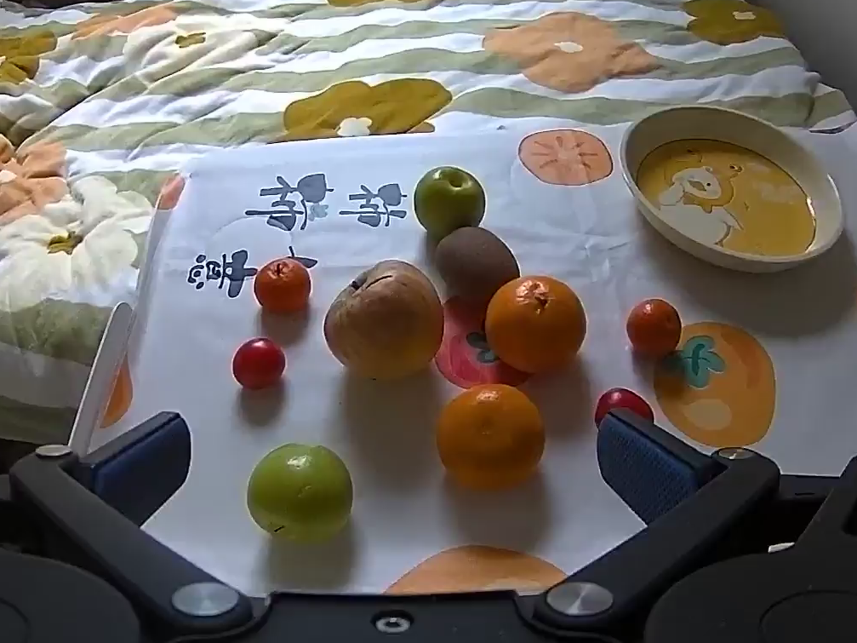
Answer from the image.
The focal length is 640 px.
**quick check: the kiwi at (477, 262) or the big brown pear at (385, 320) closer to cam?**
The big brown pear, by the look of it.

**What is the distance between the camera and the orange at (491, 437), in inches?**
Roughly 12.5 inches.

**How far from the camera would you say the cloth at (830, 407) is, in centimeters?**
It's roughly 34.2 centimeters from the lens.

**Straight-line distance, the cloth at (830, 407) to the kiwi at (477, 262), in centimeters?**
That's roughly 26.5 centimeters.

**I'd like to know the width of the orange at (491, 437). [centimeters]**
Probably around 5.8 centimeters.

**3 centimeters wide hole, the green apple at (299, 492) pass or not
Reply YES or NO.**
NO

